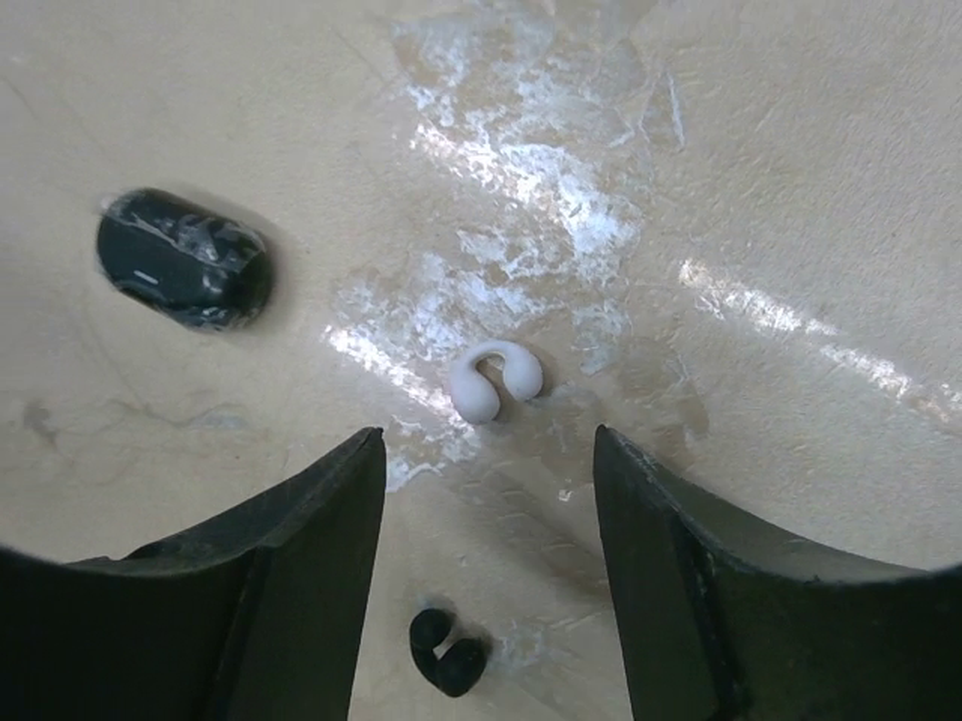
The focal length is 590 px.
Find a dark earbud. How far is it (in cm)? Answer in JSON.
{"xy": [456, 672], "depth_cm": 17.6}
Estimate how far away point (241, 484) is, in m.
0.21
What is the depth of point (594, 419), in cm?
17.3
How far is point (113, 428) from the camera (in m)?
0.23
